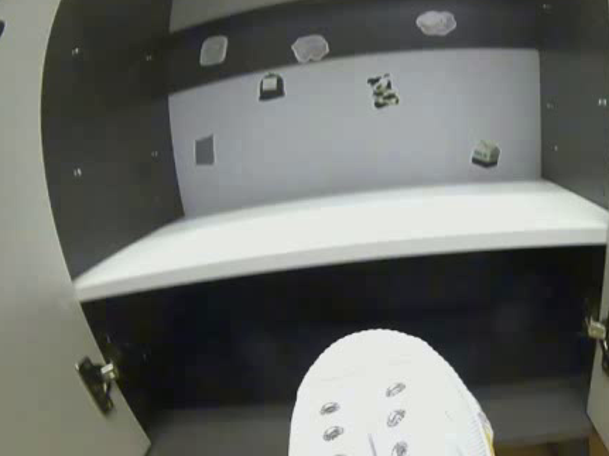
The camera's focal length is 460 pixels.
Operator: More than 23 inches between the camera and the white shelf seen at (341, 232)? Write 1 for yes and 0 for no.
Robot: 0
Operator: Estimate how far from the lens the spot at (314, 223) is. I need it in inches. Just the number.
Robot: 16.3
Operator: What's the depth of the spot at (182, 130) in this frame in inches? Just the number.
Robot: 24.0
